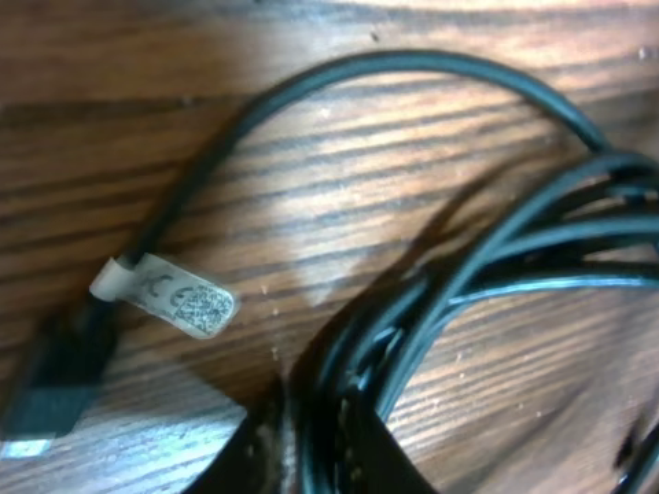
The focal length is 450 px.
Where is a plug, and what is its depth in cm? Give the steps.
Position in the image: (55, 389)
Endpoints: (23, 367), (93, 400)
Size in pixels = sqrt((93 - 23)**2 + (400 - 367)**2) = 77 px
True size ~ 1.2 cm
Depth = focal length * true size / size in pixels = 450 * 1.2 / 77 = 7.0 cm
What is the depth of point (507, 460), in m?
0.126
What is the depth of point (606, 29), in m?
0.076
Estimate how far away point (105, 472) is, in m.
0.082
